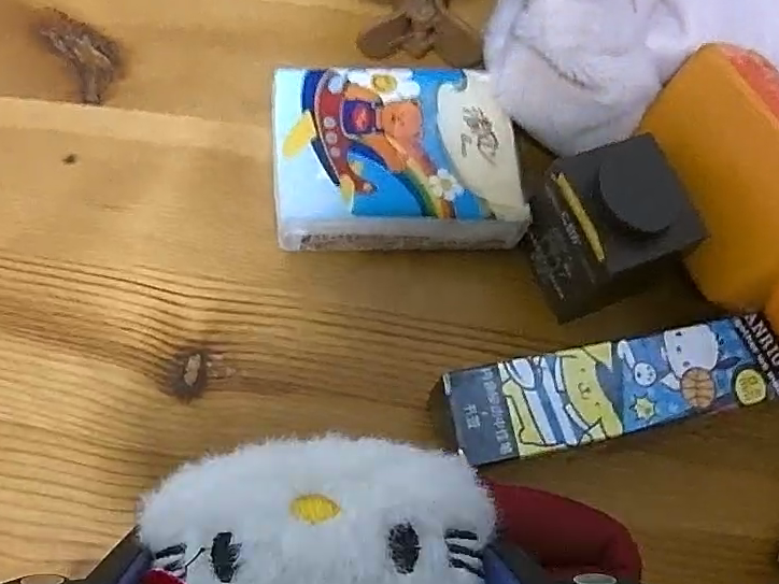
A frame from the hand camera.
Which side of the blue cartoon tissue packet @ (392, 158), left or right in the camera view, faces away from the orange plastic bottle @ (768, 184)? left
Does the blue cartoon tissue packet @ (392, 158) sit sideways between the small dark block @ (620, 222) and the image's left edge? yes
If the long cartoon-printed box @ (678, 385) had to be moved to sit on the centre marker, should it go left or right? left
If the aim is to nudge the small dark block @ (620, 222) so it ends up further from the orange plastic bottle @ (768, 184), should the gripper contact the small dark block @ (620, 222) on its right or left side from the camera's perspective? right
